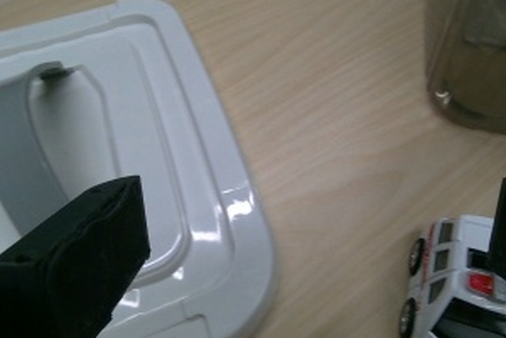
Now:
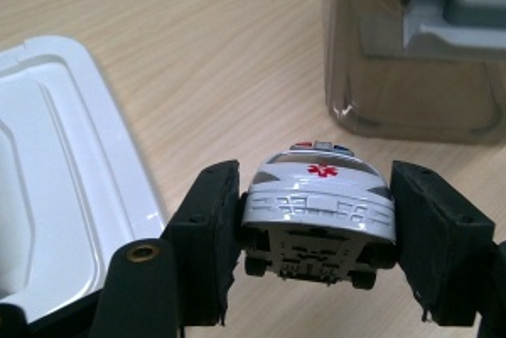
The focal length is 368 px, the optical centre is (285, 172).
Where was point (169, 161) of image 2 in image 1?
[257, 132]
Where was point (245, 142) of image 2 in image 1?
[337, 121]
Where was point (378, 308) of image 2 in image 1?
hidden
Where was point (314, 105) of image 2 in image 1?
[411, 90]
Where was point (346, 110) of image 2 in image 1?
[448, 98]
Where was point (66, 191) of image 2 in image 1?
[154, 151]
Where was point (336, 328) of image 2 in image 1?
hidden
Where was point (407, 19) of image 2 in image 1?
out of view
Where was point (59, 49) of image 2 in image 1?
[150, 10]
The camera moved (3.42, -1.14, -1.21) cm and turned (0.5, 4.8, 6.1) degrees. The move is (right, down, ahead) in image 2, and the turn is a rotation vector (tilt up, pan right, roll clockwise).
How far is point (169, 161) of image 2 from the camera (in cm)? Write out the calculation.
In image 1: (257, 132)
Lens distortion: small
Without the rotation = (257, 132) rotated by (-0.5, -4.8, -6.1) degrees = (222, 140)
Parallax in x = 222 - 169 = 53 px
Pixels from centre = 222 - 285 = -63 px
Depth = (focal length * move right - pixels from centre * move ahead) / parallax = (368 * 3.42 - (-63) * (-1.21)) / 53 = (1258.56 - 76.23) / 53 = 1182.33 / 53 = 22.3 cm
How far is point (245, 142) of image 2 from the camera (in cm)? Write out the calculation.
In image 1: (337, 121)
Lens distortion: small
Without the rotation = (337, 121) rotated by (-0.5, -4.8, -6.1) degrees = (300, 121)
Parallax in x = 300 - 245 = 55 px
Pixels from centre = 300 - 285 = 15 px
Depth = (focal length * move right - pixels from centre * move ahead) / parallax = (368 * 3.42 - 15 * (-1.21)) / 55 = (1258.56 - (-18.15)) / 55 = 1276.71 / 55 = 23.2 cm
